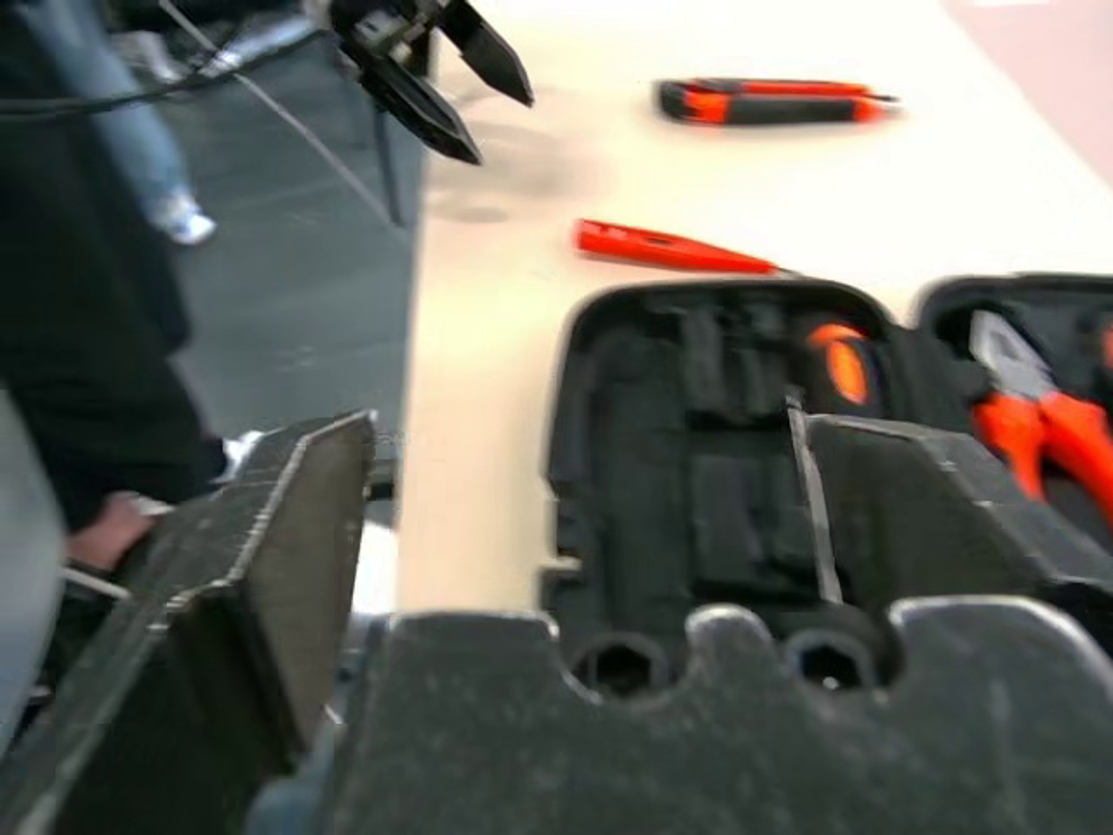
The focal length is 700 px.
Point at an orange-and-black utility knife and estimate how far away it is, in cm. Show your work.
Position in the image: (698, 100)
Edges: (658, 101), (896, 101)
Apparent size = 896 - 658 = 238 px
Physical size ≈ 15.1 cm
Distance = focal length · physical size / apparent size = 700 · 15.1 / 238 = 44.4 cm
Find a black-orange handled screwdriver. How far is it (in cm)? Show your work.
Position in the image: (600, 239)
Edges: (574, 234), (786, 272)
Apparent size = √((786 - 574)² + (272 - 234)²) = 215 px
Physical size ≈ 11.1 cm
Distance = focal length · physical size / apparent size = 700 · 11.1 / 215 = 36.1 cm
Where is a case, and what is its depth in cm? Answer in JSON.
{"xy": [682, 514], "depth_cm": 26.4}
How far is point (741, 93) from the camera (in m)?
0.443
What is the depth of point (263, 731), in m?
0.069
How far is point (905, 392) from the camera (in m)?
0.269
